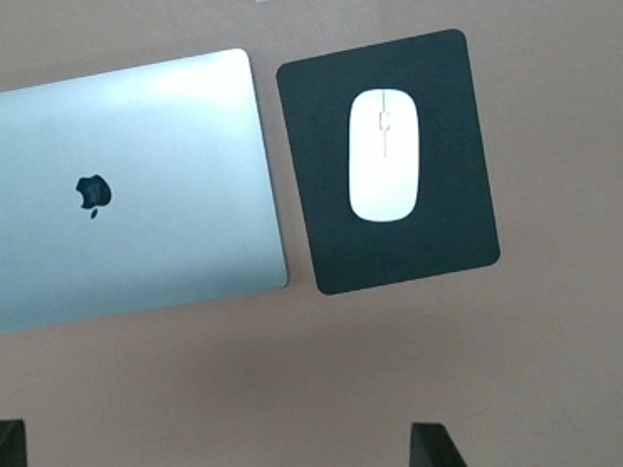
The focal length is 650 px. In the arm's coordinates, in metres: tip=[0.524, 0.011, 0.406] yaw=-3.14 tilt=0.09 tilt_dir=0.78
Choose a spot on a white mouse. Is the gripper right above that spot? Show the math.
White mouse: at (383, 121)
Where the gripper would land: (278, 193)
Offset right in the picture ≈ 0.091 m
Offset up in the picture ≈ 0.061 m
Picture right, in the arm's axes = (cos(yaw), sin(yaw)) = (cos(-3.14), sin(-3.14)) = (-1.000, -0.002)
Picture up, in the arm's axes = (-sin(yaw), cos(yaw)) = (0.002, -1.000)
Move = offset right * picture right + offset up * picture up = 0.091 * (-1.000, -0.002) + 0.061 * (0.002, -1.000) = (-0.091, -0.061) m
New position = tip + move = (0.524, 0.011) + (-0.091, -0.061) = (0.433, -0.050) m
Length of the move = sqrt((-0.091)^2 + (-0.061)^2) = 0.110 m
Lined up (within 0.02 m)? 0.110 >= 0.02, so no
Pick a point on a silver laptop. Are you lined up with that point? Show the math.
Silver laptop: at (104, 194)
Where the gripper would land: (278, 193)
Offset right in the picture ≈ -0.150 m
Offset up in the picture ≈ 0.002 m
Picture right, in the arm's axes = (cos(yaw), sin(yaw)) = (cos(-3.14), sin(-3.14)) = (-1.000, -0.002)
Picture up, in the arm's axes = (-sin(yaw), cos(yaw)) = (0.002, -1.000)
Move = offset right * picture right + offset up * picture up = -0.150 * (-1.000, -0.002) + 0.002 * (0.002, -1.000) = (0.150, -0.002) m
New position = tip + move = (0.524, 0.011) + (0.150, -0.002) = (0.674, 0.009) m
Length of the move = sqrt(0.150^2 + (-0.002)^2) = 0.150 m
Lined up (within 0.02 m)? 0.150 >= 0.02, so no
